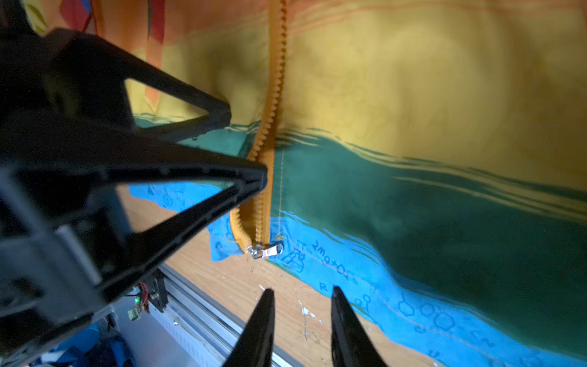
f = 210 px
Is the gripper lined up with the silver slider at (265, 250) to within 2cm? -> No
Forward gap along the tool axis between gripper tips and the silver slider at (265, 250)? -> 0.052m from the fingertips.
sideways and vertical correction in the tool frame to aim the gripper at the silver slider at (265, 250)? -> The gripper should go 0.023m to the left and 0.023m down.
